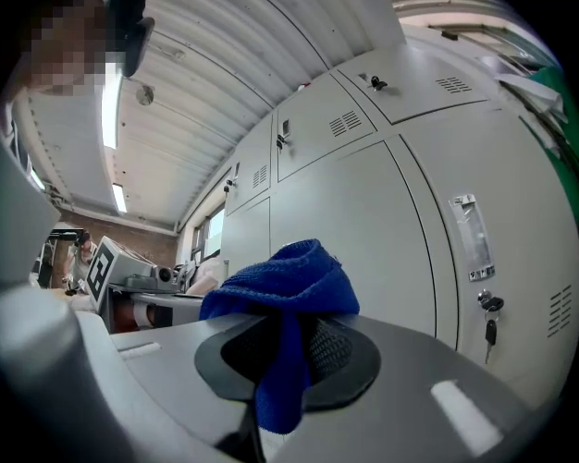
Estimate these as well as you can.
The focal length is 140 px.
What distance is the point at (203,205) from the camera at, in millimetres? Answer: Close to 2574 millimetres.
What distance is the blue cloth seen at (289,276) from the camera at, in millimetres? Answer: Close to 85 millimetres.
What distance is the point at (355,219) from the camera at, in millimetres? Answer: Close to 213 millimetres.
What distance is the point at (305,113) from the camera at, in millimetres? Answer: Close to 365 millimetres.
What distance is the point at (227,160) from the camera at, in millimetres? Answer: Close to 1749 millimetres.
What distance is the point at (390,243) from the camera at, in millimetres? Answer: Close to 171 millimetres.
